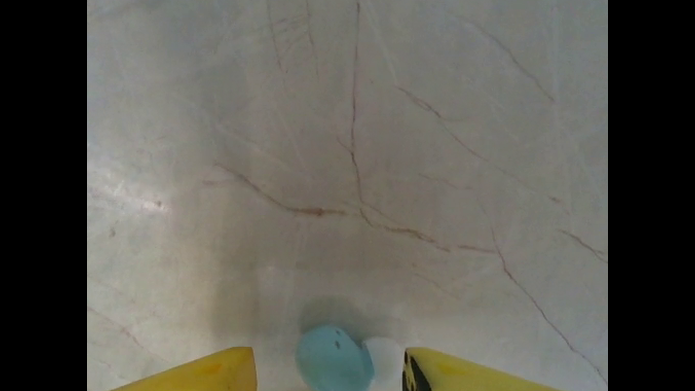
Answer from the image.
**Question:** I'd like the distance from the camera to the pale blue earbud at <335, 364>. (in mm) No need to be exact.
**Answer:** Close to 98 mm.

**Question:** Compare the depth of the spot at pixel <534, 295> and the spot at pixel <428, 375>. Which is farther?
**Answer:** The spot at pixel <534, 295> is deeper.

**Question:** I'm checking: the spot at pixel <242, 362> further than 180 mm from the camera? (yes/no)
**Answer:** No

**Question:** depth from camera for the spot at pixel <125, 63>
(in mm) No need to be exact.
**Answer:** About 72 mm from the camera.

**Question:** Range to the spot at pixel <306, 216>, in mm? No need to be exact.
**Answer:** About 89 mm from the camera.

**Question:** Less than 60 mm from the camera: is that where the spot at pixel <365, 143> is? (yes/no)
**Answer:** No

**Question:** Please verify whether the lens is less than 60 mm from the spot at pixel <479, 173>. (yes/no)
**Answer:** No

